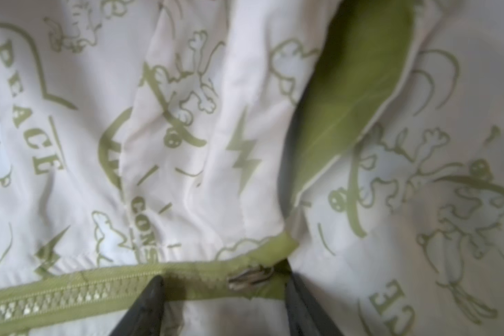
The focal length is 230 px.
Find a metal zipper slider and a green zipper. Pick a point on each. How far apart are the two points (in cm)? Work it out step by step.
Metal zipper slider: pixel (257, 274), depth ≈ 9.6 cm
Green zipper: pixel (28, 306), depth ≈ 9.1 cm
Difference in the image plane ≈ 9.2 cm
Depth difference = 9.6 − 9.1 = 0.5 cm
Total distance = √(difference in the image plane² + depth difference²) = √(9.2² + 0.5²) = 9.2 cm
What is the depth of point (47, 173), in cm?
9.1
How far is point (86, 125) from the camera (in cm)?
8.6
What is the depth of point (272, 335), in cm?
9.6
